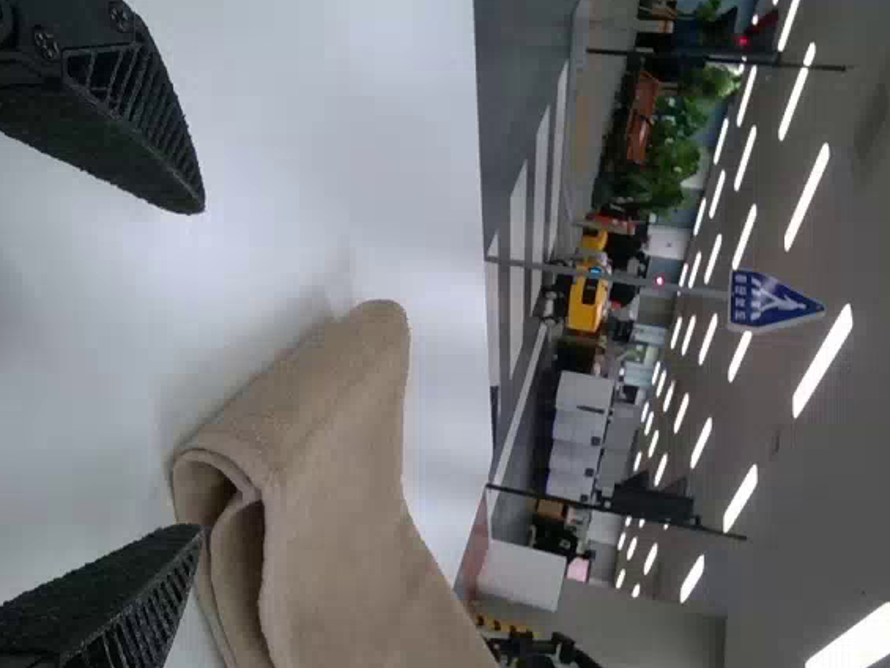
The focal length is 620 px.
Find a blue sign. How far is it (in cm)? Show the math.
Pixel: (763, 303)
Opposite edges: (728, 299), (822, 307)
Apparent span = √((822 − 728)² + (307 − 299)²) = 94 px
True span ≈ 47.6 cm
Distance = focal length × true span ÷ apparent span = 620 × 47.6 ÷ 94 = 314.0 cm
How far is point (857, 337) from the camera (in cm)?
461.0
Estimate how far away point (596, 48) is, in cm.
641.3
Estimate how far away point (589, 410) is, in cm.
894.1
